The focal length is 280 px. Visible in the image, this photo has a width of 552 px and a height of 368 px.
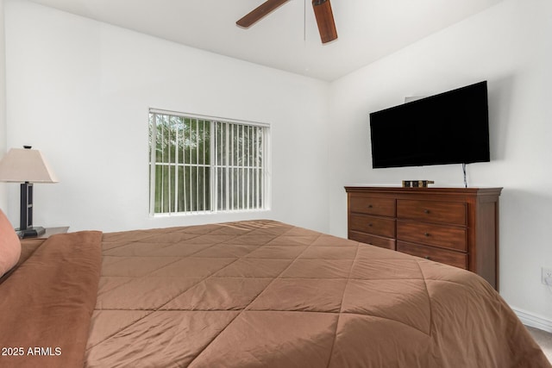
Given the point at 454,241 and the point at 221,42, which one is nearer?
the point at 454,241

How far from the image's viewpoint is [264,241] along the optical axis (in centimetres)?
157

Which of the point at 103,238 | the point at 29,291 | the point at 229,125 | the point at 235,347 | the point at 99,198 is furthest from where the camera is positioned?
the point at 229,125

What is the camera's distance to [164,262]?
1167 millimetres

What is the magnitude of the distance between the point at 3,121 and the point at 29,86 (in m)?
0.40

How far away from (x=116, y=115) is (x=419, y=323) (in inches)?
124

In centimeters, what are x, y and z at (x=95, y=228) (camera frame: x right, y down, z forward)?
(-180, 45, 281)

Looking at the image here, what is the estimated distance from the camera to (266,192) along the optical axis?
3.93 m

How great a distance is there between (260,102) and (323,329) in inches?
136

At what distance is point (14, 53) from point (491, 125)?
4.26 meters

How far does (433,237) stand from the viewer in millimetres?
2439

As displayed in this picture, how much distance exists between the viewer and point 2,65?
2.37 meters

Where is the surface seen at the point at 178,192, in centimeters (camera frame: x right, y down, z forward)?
(-117, 10, 338)

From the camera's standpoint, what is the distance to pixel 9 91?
8.13 ft

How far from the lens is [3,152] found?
2.38 meters

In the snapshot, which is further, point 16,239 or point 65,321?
point 16,239

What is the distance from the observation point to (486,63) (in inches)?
100

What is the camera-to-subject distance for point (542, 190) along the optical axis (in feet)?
7.22

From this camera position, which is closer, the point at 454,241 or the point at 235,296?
the point at 235,296

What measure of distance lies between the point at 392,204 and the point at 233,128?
7.12 ft

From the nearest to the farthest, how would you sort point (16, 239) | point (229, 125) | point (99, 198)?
point (16, 239)
point (99, 198)
point (229, 125)

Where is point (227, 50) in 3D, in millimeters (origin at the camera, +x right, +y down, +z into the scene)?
(-584, -1603, 3389)

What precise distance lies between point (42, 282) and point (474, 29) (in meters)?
3.57
